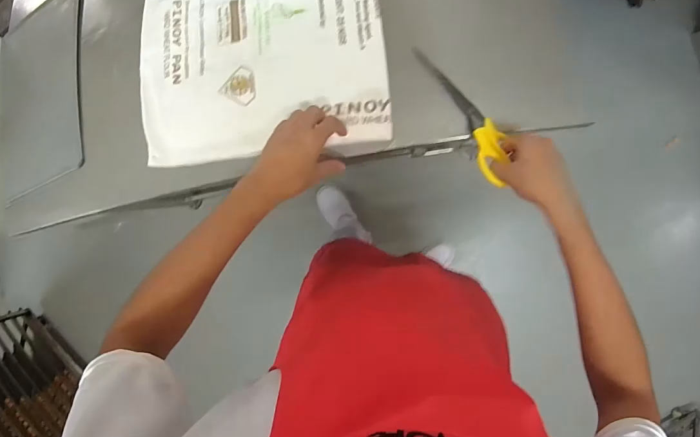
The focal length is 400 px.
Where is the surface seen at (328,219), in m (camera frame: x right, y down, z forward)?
(-0.079, 0.003, 1.479)

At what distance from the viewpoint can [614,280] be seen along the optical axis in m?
0.349

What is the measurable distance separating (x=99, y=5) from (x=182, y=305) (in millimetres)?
705

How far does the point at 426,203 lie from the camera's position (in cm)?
138.5

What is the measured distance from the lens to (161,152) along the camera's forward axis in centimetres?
60.5

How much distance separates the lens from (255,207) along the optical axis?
432 millimetres

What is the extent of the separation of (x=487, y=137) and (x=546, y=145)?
92 millimetres

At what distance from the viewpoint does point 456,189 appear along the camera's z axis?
1.420 meters

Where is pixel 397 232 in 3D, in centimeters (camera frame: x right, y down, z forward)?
(16.6, 4.8, 138.2)

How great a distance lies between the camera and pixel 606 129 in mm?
1299

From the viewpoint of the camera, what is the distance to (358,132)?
0.539 meters

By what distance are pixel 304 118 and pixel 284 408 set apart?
1.174 feet

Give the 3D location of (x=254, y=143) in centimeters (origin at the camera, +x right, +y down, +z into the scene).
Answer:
(-14.5, -11.4, 58.2)

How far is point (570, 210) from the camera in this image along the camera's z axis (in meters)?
0.380

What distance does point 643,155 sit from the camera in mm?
1283
